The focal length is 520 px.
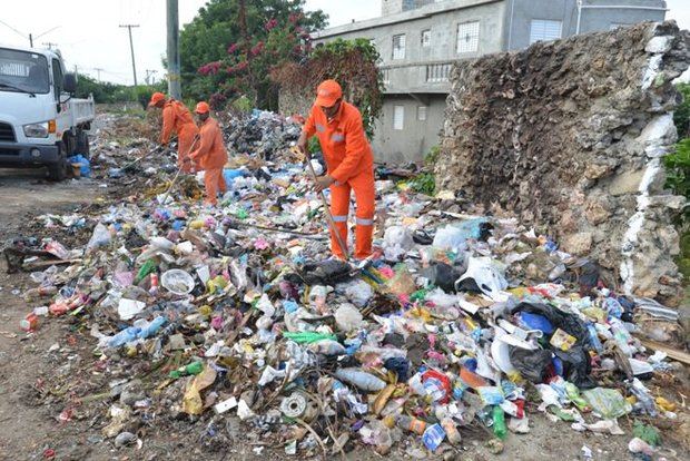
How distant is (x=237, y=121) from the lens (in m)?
14.1

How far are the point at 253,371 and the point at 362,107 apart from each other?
9.01 meters

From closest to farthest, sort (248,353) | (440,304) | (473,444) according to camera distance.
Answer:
1. (473,444)
2. (248,353)
3. (440,304)

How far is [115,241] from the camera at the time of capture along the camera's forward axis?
5.57 meters

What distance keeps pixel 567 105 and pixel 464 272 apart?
2.15 m

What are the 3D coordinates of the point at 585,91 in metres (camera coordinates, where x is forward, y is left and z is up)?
(4.89, -2.26, 1.30)

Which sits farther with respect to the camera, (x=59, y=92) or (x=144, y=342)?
(x=59, y=92)

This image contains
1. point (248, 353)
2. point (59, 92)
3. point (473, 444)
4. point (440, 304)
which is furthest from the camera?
point (59, 92)

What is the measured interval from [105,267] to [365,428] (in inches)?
122

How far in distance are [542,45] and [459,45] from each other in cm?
1119

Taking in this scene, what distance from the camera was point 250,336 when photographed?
145 inches

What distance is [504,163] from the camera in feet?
20.6

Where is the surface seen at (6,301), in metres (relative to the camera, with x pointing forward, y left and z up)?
(4.45, 2.89, -0.60)

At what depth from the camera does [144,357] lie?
11.7 feet

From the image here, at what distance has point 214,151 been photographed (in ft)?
24.0

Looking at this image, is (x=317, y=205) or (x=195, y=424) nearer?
(x=195, y=424)

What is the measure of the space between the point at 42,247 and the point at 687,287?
6.19 m

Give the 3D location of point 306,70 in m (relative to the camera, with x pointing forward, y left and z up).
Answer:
(13.89, 1.02, 4.26)

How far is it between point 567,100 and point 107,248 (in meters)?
4.88

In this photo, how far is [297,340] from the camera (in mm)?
3434

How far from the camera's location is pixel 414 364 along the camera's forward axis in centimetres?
336

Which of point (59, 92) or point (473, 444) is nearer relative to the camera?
point (473, 444)

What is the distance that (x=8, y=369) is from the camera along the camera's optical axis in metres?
3.43
